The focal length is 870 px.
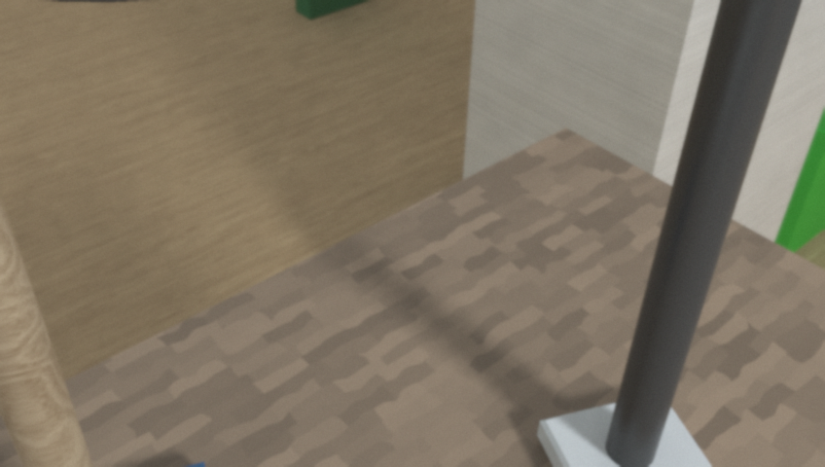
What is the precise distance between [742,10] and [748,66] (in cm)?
1.8

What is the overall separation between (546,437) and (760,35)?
0.225 metres

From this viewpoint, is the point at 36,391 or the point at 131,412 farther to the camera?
the point at 131,412

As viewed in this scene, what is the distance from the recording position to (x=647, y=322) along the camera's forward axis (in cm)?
34.7

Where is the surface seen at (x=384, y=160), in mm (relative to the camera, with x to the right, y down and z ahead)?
(-73, -192, 2267)

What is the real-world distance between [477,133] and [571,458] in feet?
2.634

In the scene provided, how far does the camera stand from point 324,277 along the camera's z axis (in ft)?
1.702

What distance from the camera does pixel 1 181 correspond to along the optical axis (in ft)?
7.075

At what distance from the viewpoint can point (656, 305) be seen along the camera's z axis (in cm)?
33.9

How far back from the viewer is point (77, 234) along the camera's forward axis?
2.001 m

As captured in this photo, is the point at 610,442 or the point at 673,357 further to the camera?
the point at 610,442

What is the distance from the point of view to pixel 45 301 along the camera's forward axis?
1.829 meters

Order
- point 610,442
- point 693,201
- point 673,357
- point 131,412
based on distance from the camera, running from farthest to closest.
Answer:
point 131,412 → point 610,442 → point 673,357 → point 693,201

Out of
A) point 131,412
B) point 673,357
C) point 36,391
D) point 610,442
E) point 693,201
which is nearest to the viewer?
point 36,391

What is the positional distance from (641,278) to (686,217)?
22.1 centimetres

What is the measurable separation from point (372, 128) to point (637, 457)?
2.041 metres

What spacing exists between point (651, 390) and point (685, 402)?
9.8 centimetres

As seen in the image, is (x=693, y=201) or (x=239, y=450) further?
(x=239, y=450)

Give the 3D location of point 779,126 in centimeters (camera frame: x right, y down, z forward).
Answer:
(48.6, -14.1, 114.5)

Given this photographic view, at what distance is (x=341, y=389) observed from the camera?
17.77 inches

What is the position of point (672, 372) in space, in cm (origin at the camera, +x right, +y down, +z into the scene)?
(10.7, 5.7, 35.7)

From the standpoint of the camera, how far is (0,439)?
42.2 cm

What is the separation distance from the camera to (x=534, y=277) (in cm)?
52.3
